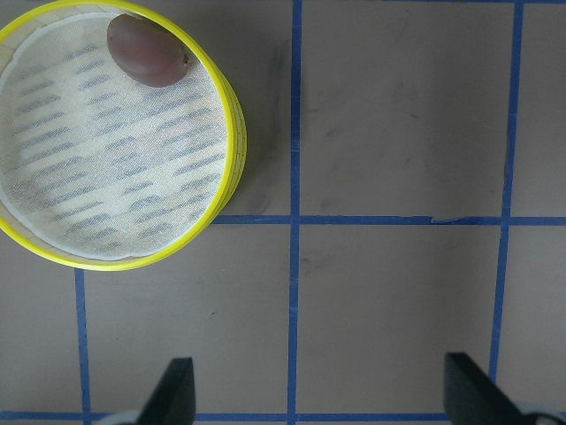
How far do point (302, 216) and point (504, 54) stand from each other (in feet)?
0.911

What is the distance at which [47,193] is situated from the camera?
0.362 metres

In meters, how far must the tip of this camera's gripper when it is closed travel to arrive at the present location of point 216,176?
0.234

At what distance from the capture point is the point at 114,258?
356 mm

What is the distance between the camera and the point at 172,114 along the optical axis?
35.8 cm

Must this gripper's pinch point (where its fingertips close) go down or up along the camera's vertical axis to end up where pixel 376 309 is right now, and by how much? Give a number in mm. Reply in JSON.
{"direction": "down", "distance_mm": 55}

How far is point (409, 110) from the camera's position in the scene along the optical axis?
0.443m

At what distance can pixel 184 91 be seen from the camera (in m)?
0.355

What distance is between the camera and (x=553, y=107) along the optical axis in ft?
1.458

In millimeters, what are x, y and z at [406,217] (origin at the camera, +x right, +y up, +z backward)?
(132, -8, -459)

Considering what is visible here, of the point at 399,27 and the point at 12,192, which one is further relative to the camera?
the point at 399,27

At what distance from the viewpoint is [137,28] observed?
12.49 inches

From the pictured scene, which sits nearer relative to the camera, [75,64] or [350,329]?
[75,64]

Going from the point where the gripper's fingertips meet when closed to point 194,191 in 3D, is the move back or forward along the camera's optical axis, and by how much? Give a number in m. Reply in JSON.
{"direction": "forward", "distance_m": 0.204}

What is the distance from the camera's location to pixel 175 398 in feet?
0.396

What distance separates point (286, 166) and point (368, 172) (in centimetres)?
9.1

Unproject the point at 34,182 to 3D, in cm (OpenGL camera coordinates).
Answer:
(-22.5, 2.4, -36.1)

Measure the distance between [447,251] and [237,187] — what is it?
0.249m

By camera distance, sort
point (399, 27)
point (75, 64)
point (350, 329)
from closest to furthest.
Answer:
1. point (75, 64)
2. point (399, 27)
3. point (350, 329)

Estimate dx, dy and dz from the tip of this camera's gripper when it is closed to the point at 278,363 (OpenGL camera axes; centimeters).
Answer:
(-2.3, -12.0, -32.1)

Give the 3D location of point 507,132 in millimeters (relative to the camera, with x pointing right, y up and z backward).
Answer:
(240, 85, -447)

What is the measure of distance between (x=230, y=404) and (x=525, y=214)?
406mm

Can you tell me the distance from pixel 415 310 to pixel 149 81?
369 mm

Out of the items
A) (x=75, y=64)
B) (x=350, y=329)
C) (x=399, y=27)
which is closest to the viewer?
(x=75, y=64)

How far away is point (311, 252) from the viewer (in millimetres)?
463

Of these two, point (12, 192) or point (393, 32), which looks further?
point (393, 32)

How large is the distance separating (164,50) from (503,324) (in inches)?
18.19
